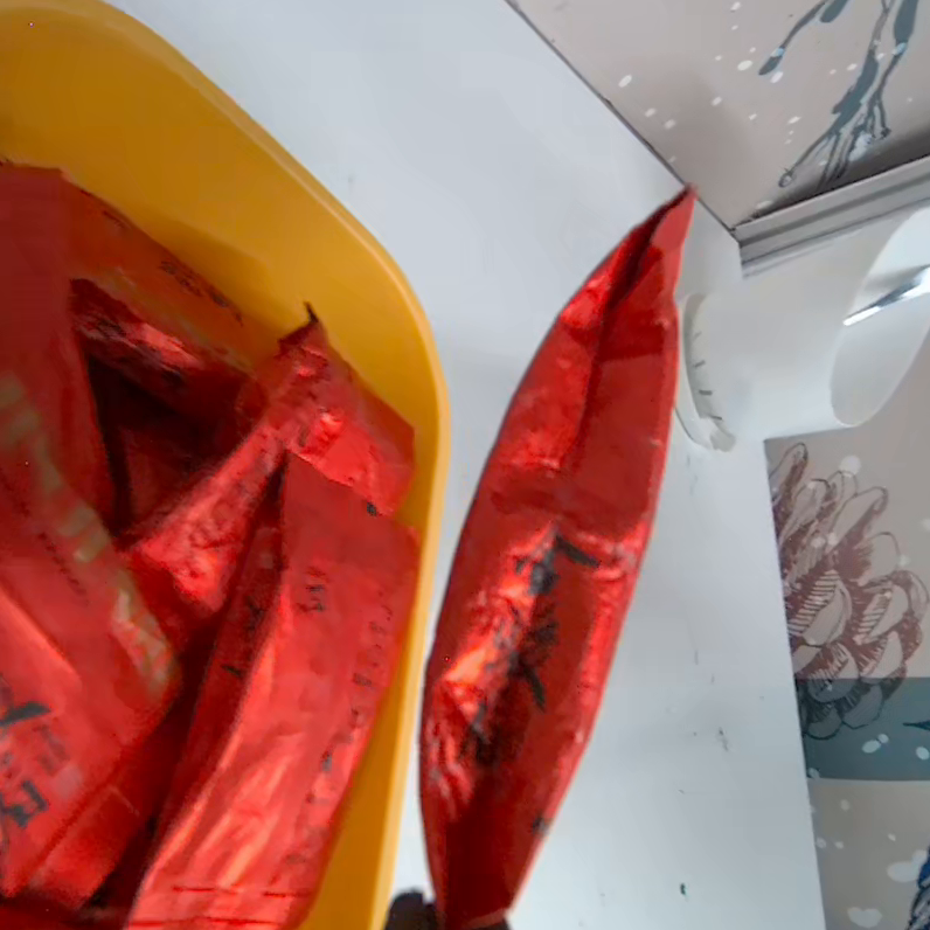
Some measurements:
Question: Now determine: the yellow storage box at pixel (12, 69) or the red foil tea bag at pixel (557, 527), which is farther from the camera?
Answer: The yellow storage box lies farther out.

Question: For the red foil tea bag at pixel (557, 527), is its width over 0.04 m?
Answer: no

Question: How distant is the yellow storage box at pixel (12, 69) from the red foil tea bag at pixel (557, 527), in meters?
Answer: About 0.160 m.

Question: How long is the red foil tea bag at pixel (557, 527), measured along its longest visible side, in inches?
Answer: Best guess, 3.4 in.

